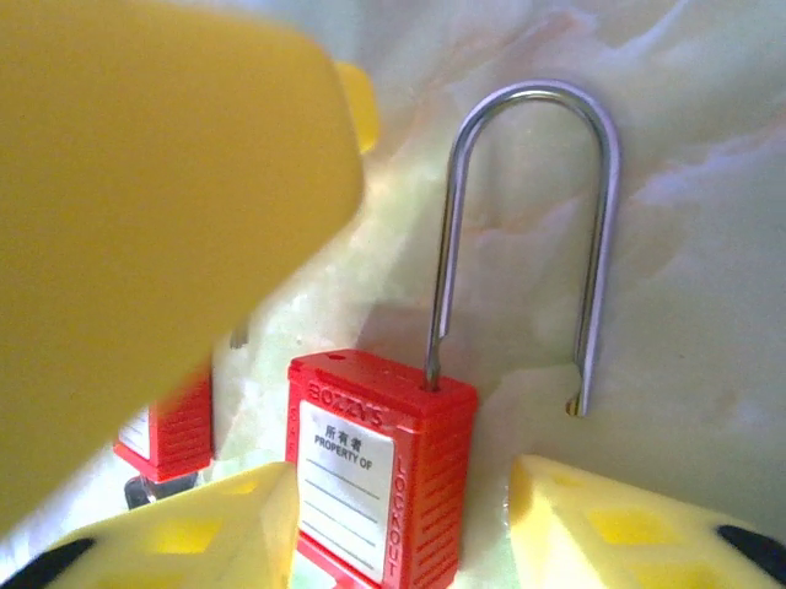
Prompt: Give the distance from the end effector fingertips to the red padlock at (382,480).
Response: About 0.5 centimeters.

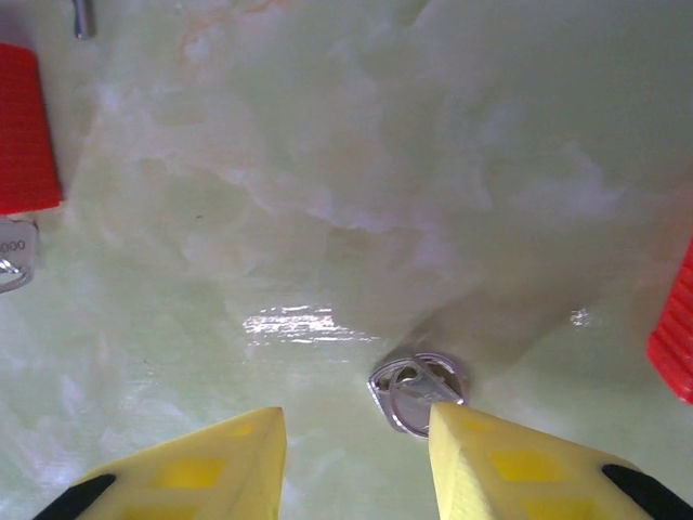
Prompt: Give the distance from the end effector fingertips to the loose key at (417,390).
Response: About 2.9 centimeters.

